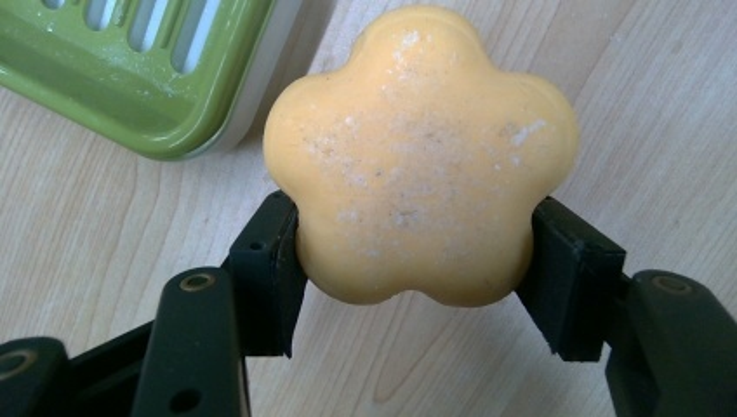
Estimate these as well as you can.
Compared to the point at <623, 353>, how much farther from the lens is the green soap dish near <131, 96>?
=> around 5.0 centimetres
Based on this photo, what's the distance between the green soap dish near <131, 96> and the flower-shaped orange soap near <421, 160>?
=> around 10.0 centimetres
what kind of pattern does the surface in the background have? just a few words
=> light wood grain
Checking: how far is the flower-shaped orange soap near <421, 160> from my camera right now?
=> around 7.1 centimetres
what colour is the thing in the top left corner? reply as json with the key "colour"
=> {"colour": "green"}
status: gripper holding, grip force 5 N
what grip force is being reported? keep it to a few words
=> 5 N
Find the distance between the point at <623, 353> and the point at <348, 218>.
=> around 5.6 centimetres
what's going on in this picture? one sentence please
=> a black gripper is holding a yellow-orange flower-shaped object above a wooden surface, with a green slotted tray in the top left corner.
